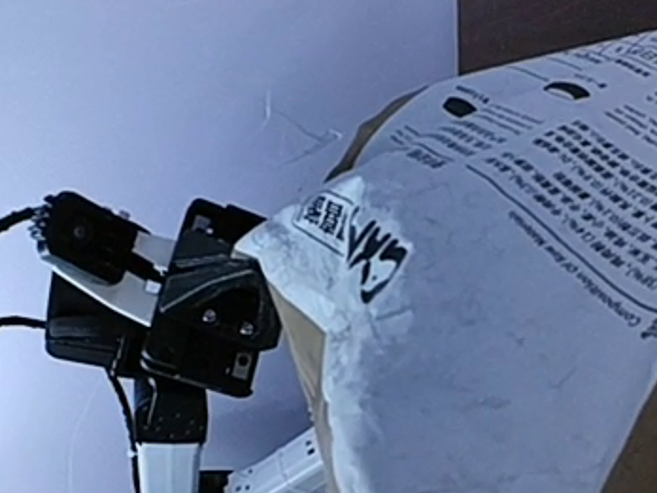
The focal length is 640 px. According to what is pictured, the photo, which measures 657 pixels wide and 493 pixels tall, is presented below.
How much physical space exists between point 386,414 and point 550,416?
27 millimetres

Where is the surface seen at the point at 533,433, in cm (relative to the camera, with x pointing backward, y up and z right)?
(-8.4, -2.6, 2.8)

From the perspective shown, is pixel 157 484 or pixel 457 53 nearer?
pixel 157 484

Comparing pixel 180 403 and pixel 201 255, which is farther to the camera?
pixel 180 403

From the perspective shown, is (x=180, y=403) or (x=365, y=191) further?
(x=180, y=403)

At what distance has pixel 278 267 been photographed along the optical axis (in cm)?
20.2

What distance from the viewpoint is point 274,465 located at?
595mm

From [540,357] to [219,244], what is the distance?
23.0cm

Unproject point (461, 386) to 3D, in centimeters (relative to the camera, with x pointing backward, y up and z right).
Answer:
(-9.8, -2.2, 2.1)

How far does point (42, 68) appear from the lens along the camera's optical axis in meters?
0.672

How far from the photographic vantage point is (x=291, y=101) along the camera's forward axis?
73.2 centimetres

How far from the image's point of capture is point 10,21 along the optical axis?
658mm

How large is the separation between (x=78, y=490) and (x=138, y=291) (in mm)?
521

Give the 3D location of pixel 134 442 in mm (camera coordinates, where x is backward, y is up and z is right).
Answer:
(-483, -155, -157)

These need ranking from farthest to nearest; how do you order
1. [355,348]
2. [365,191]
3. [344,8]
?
[344,8], [365,191], [355,348]

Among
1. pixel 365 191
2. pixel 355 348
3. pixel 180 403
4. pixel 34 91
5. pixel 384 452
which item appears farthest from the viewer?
pixel 34 91

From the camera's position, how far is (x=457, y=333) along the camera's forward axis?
109mm

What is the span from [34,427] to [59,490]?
8.8 centimetres

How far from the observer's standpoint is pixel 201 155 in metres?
0.720

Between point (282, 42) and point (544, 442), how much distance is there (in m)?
0.697

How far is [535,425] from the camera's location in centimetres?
8.5

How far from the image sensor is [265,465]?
0.603 m
